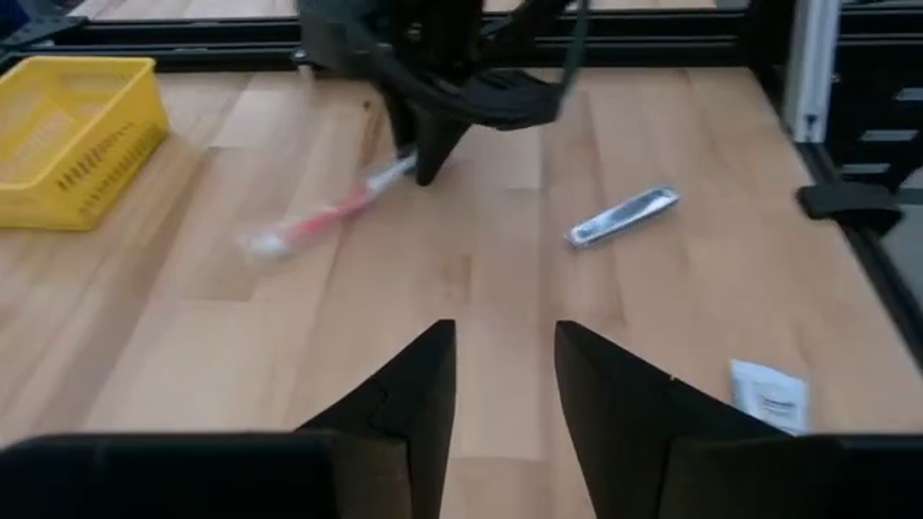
(1) How far is the fingertip position from the toothbrush at [325, 216]?
Solution: 256 mm
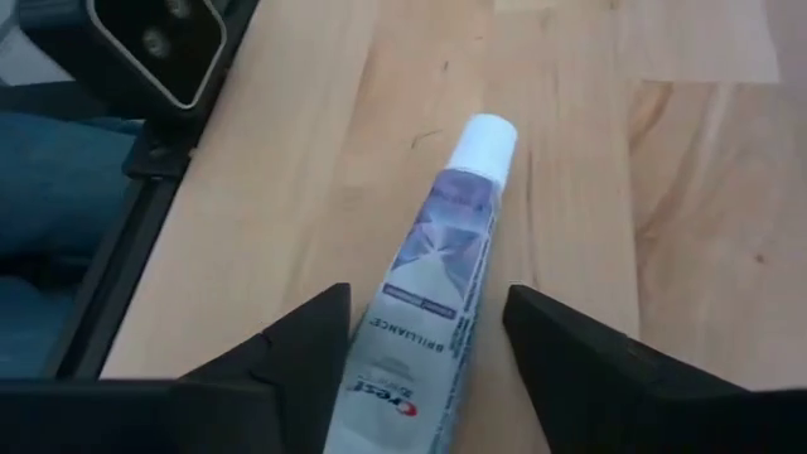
(2) How far is the fingertip position from the small white toothpaste tube?
Solution: 15 mm
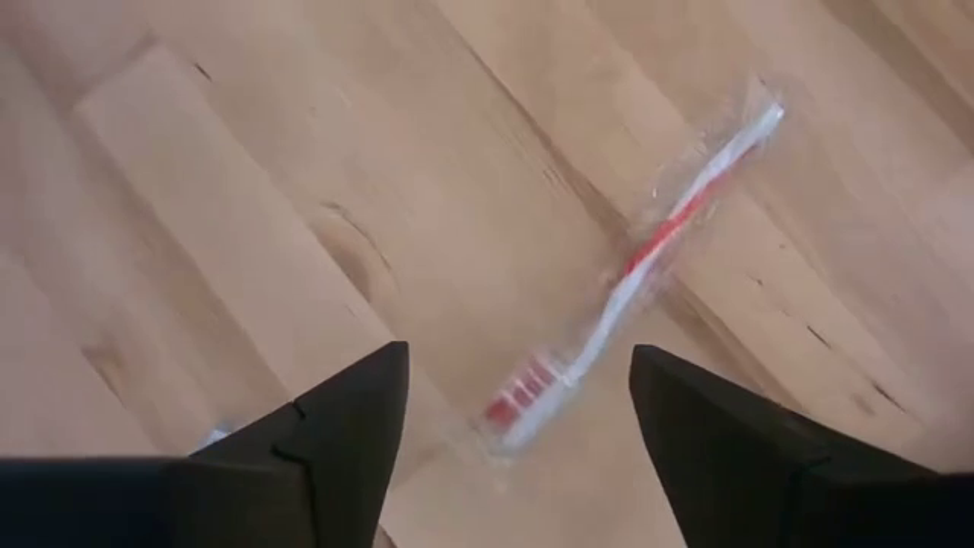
(3) How far is the fingertip position from the red-and-white toothbrush at [639, 282]?
Solution: 92 mm
